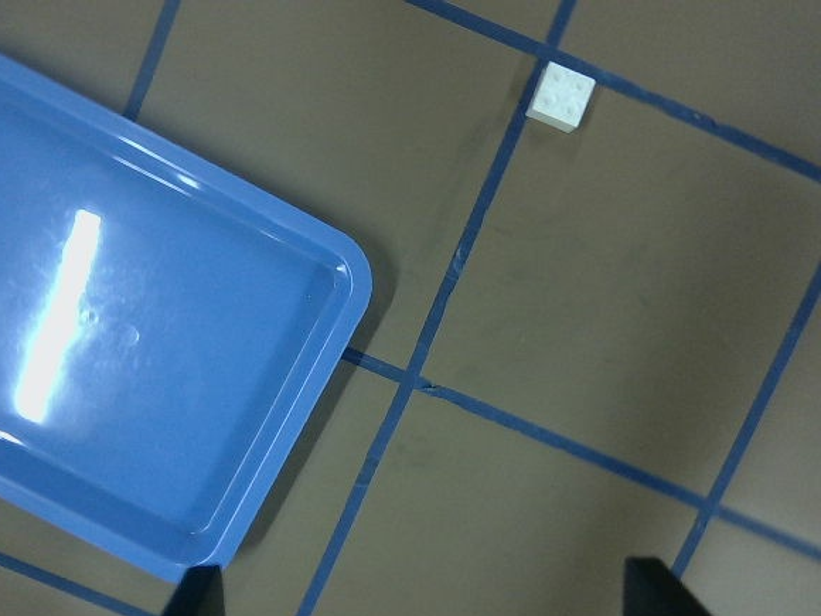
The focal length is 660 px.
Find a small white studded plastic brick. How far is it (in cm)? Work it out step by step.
Location: (564, 91)
Edge pixels: (536, 87), (584, 107)
Size in the image = √((584 − 536)² + (107 − 87)²) = 52 px
True size ≈ 3.4 cm
Depth = focal length × true size ÷ size in the image = 660 × 3.4 ÷ 52 = 43.2 cm
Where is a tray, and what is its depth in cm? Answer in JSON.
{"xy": [136, 324], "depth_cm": 46.1}
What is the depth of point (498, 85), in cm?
44.3
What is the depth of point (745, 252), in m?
0.454
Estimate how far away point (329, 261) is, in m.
0.440
